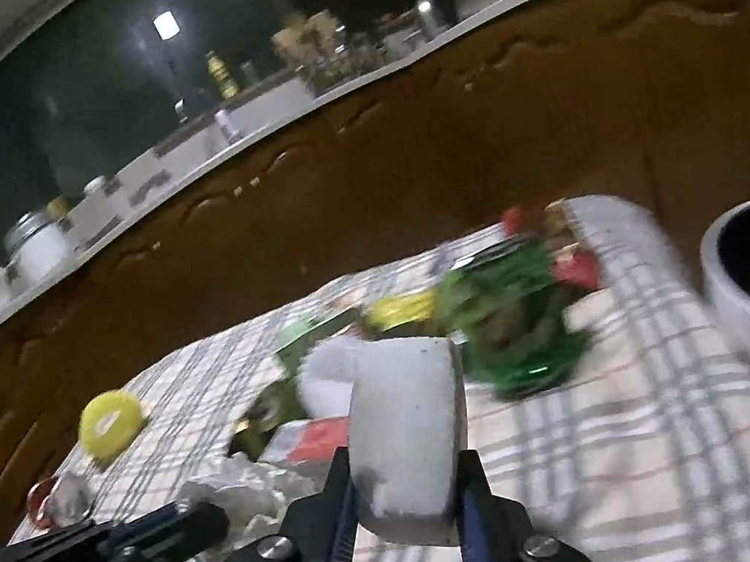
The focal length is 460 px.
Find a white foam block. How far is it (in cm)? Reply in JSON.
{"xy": [405, 428], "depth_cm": 11.3}
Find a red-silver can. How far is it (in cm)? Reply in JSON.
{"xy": [55, 498], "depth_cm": 34.5}
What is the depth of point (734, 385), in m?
0.16
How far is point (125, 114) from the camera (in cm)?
154.2
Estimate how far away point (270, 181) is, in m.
1.27
